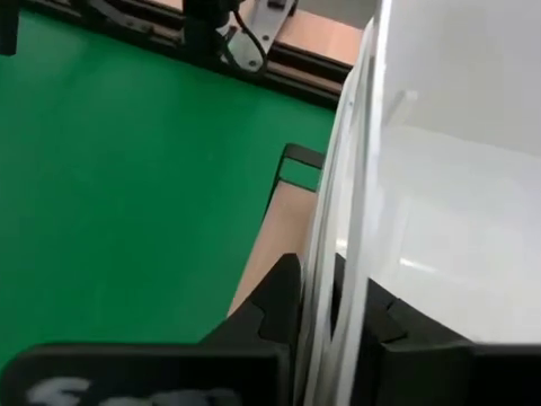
est. distance the point at column 251, row 97 to the point at column 21, row 185 (centimeters): 26.3
the point at column 446, row 292 depth estimate (centimeters): 17.7
depth to the point at column 21, row 185 (centimeters): 34.6
